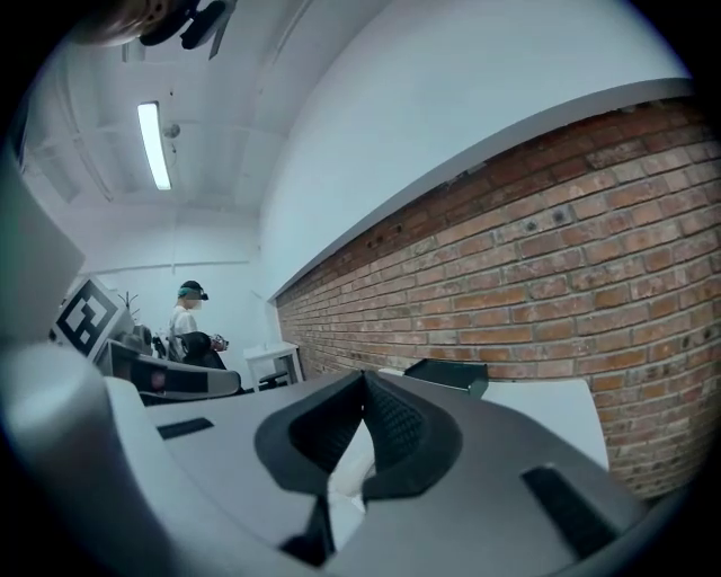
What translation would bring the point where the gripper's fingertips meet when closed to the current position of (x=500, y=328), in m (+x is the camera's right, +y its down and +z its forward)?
(0.424, 0.070, 0.324)

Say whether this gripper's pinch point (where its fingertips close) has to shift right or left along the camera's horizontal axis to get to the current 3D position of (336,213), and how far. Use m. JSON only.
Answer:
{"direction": "left", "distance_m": 0.129}

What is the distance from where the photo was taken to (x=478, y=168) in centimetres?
42.8

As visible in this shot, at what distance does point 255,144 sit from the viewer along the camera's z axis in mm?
1525

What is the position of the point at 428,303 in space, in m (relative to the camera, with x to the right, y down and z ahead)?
(0.247, 0.060, 0.622)

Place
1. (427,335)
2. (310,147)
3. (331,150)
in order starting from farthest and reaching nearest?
(310,147)
(331,150)
(427,335)

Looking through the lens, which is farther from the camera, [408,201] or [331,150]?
[331,150]

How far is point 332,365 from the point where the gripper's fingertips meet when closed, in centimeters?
128.5

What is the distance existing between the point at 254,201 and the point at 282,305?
6.512 ft

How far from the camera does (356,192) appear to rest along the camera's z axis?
67.6cm

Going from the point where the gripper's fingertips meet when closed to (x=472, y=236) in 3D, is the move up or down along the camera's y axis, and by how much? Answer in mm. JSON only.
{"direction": "up", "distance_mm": 221}

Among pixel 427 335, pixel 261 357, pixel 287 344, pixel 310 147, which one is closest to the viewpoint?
pixel 427 335

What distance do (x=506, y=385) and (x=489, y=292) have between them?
29.9 cm

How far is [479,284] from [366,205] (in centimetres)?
50.0

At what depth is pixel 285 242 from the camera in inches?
58.77

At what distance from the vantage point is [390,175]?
533 mm

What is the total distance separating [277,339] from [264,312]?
49.1 centimetres

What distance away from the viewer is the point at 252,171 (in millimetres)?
1930

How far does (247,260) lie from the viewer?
8.416ft

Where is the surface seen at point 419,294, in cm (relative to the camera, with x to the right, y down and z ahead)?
(22.1, 2.7, 65.2)

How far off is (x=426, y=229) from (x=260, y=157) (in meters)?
2.479

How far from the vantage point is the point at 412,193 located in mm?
535

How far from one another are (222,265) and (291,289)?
1.579 meters

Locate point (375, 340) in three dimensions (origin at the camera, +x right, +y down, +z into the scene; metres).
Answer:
(0.063, 0.275, 0.860)

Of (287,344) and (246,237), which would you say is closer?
(287,344)

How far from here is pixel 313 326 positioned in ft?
4.819

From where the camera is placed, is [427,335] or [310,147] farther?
[310,147]
